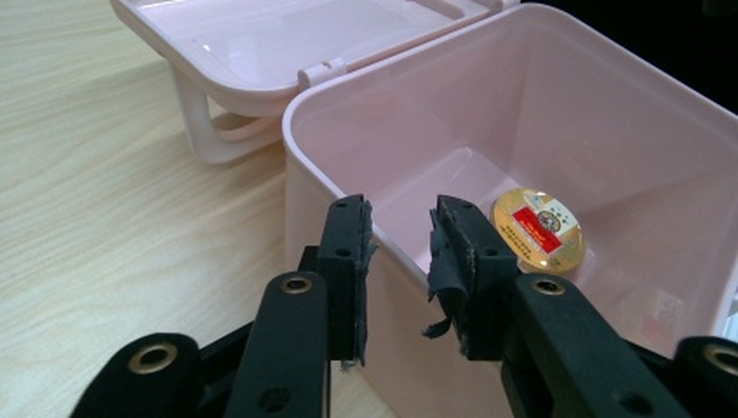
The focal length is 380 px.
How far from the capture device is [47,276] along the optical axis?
8.19 inches

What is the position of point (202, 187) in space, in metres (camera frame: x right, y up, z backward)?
(-0.115, 0.015, -0.260)

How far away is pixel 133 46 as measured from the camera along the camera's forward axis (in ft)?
1.071

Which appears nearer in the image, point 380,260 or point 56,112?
point 380,260

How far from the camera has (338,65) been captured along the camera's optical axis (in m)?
0.160

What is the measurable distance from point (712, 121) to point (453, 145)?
160 millimetres

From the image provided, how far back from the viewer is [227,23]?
0.756 feet

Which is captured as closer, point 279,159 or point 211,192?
point 211,192

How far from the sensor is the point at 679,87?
21.2cm

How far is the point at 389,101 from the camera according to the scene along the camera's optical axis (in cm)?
19.8

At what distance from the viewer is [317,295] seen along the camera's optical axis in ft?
0.227

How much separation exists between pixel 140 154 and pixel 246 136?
0.077 m

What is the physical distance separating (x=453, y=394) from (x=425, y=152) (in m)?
0.183

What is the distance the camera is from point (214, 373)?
2.57 inches

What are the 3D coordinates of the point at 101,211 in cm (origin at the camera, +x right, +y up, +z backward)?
(-16.8, -0.2, -23.5)

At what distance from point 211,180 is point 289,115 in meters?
0.148

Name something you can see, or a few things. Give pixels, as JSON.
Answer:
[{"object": "box floor", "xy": [444, 190]}]
